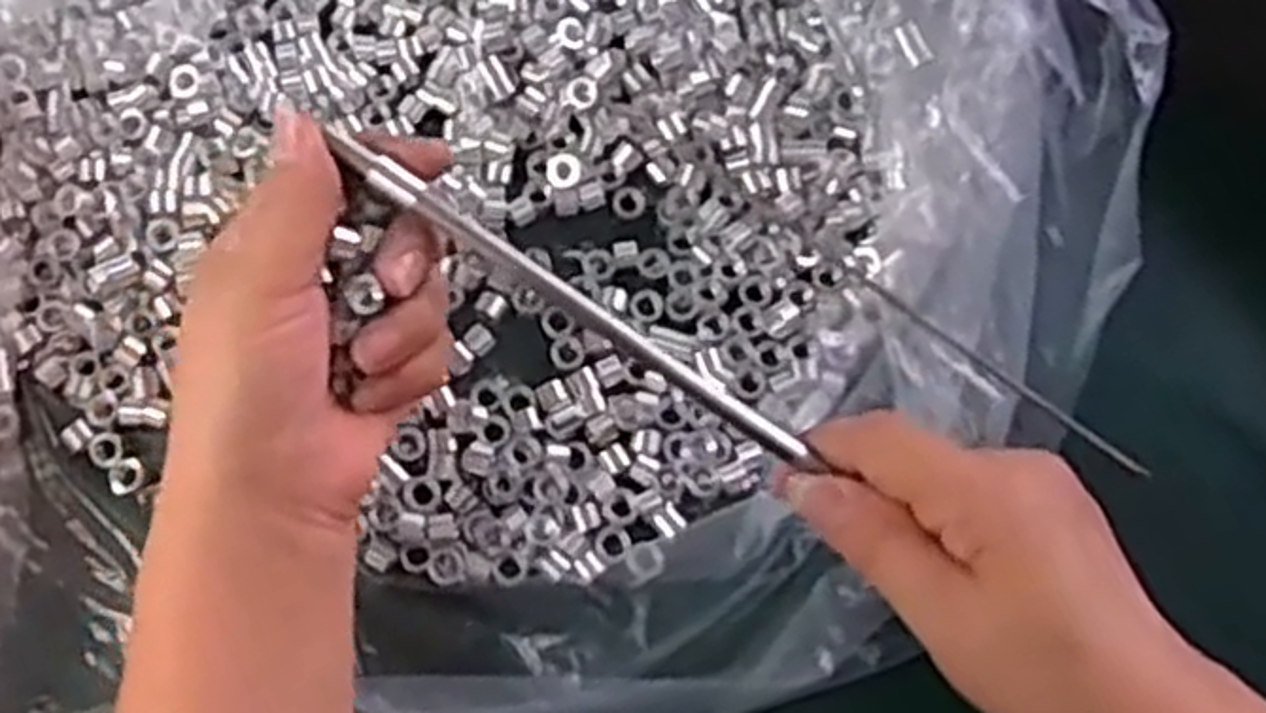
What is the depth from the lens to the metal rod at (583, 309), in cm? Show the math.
Opposite edges: (327, 137), (815, 472)
Actual size parallel to the image plane ≈ 18.6 cm
Size in pixels = √((815 − 327)² + (472 − 137)²) = 592 px
Focal length ≈ 1300 px
Depth = focal length × actual size ÷ size in pixels = 1300 × 18.6 ÷ 592 = 40.8 cm
